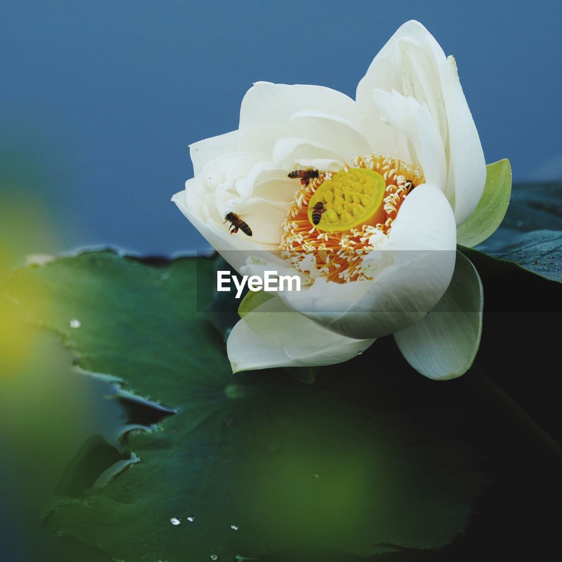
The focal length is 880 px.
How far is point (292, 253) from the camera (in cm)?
36.1
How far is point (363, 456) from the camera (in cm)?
39.0
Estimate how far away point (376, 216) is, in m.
0.347
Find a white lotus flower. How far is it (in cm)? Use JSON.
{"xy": [363, 217], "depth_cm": 34.5}
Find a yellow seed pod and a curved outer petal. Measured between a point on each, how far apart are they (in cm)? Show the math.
Yellow seed pod: at (351, 200), depth ~ 35.1 cm
Curved outer petal: at (440, 99), depth ~ 33.0 cm
Offset in the image plane ~ 4.8 cm
Depth offset = 35.1 - 33.0 = 2.1 cm
Straight-line distance = sqrt(offset in the image plane**2 + depth offset**2) = sqrt(4.8**2 + 2.1**2) = 5.2 cm
